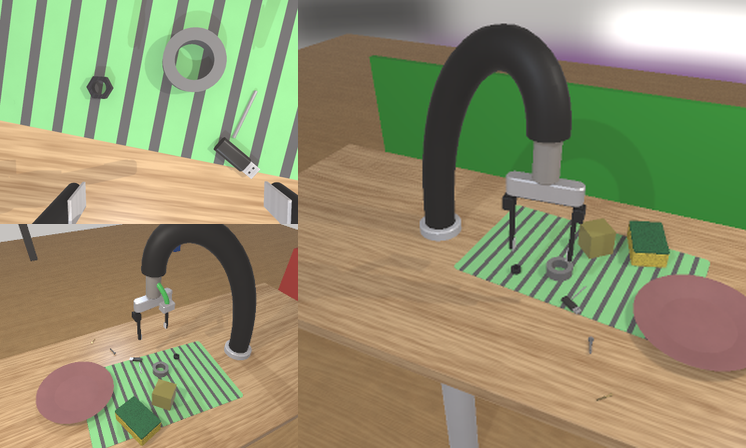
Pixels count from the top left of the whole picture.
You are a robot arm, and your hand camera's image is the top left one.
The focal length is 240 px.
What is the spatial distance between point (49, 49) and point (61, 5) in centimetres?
4.0

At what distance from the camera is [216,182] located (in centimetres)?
22.4

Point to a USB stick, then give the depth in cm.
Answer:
(236, 157), 21.0 cm

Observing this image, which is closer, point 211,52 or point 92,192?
point 211,52

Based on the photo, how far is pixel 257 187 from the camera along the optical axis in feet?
0.731

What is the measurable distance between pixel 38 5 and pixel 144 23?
0.316ft

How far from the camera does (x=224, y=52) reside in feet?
0.628

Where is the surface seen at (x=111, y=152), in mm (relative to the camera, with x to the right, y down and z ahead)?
(-36, 38, 225)

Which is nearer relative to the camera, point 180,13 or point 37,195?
point 180,13

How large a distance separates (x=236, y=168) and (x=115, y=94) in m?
0.128

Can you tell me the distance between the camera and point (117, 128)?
8.70 inches

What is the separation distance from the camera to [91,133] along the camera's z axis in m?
0.222

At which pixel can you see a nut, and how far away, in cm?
(93, 87), 21.1 cm

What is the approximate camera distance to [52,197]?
0.232m

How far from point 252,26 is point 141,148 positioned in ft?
0.479

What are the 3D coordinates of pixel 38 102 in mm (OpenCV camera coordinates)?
(-103, -8, 221)

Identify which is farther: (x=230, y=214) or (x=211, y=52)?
(x=230, y=214)

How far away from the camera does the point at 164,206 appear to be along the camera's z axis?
0.228 meters

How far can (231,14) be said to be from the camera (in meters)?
0.206
